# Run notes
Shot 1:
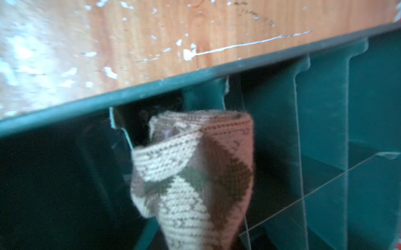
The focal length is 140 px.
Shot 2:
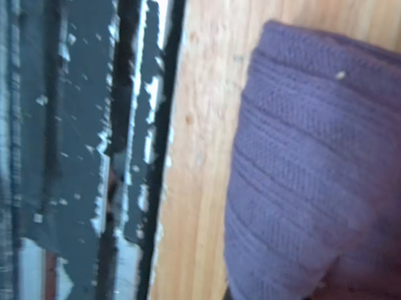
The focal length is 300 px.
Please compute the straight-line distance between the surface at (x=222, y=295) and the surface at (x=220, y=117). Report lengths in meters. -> around 0.069 meters
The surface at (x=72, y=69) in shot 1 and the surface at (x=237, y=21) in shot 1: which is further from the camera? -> the surface at (x=237, y=21) in shot 1
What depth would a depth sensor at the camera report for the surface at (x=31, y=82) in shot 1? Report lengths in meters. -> around 0.114 meters
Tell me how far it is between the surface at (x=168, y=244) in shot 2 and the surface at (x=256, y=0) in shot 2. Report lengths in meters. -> around 0.093 meters
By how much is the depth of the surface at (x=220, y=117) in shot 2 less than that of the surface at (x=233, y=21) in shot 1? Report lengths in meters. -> 0.052 meters
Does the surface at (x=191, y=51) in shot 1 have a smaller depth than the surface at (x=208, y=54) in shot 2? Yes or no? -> no
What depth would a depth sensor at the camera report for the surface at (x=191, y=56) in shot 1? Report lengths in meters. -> around 0.148 meters
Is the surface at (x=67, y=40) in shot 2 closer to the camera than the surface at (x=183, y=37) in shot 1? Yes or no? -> yes
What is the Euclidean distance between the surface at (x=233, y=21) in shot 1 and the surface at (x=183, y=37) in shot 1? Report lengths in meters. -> around 0.060 meters
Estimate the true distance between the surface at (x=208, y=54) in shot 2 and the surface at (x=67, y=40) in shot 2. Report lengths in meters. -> around 0.056 meters
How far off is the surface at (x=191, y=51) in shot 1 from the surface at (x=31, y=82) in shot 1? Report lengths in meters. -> around 0.138 meters
